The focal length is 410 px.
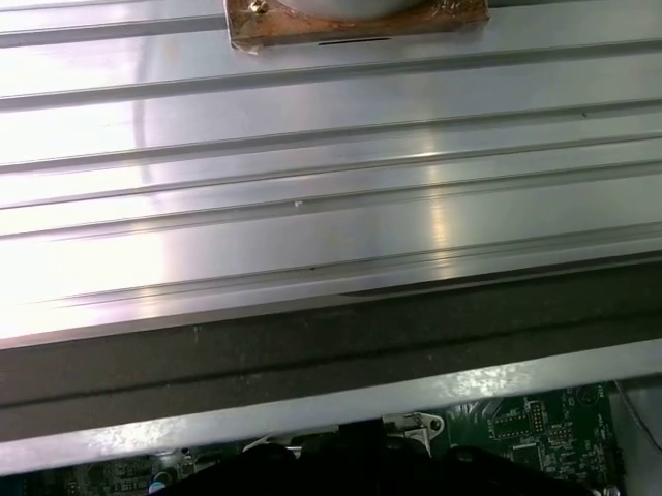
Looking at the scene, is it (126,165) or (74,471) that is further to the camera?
(126,165)

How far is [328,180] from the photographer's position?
249 millimetres

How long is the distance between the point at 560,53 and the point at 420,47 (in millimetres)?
93

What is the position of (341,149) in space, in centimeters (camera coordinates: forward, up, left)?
(25.0, 6.4, -0.7)

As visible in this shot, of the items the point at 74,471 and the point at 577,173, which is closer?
the point at 74,471

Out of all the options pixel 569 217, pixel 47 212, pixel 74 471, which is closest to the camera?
pixel 74 471

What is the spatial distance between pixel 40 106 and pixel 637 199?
375mm

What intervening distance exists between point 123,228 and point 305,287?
113 mm

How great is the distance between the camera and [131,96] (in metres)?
0.243

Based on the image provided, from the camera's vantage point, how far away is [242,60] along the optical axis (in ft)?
0.809

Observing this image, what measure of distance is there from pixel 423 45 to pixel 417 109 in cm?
4.1

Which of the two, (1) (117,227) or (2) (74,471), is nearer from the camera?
(2) (74,471)

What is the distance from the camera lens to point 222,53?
0.246 m

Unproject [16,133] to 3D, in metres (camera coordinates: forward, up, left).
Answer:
(0.238, 0.071, 0.184)

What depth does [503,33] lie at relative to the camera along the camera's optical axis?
0.260 meters

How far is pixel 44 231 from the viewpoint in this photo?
0.782ft

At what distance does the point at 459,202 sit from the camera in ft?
0.840

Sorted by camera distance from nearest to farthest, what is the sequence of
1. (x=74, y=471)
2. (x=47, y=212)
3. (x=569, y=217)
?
(x=74, y=471) < (x=47, y=212) < (x=569, y=217)

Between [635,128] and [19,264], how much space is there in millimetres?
392

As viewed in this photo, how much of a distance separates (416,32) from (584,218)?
6.27 inches

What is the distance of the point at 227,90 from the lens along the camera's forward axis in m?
0.246

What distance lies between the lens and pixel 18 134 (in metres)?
0.238

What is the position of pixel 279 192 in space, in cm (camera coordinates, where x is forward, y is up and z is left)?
(24.6, 3.7, 3.0)
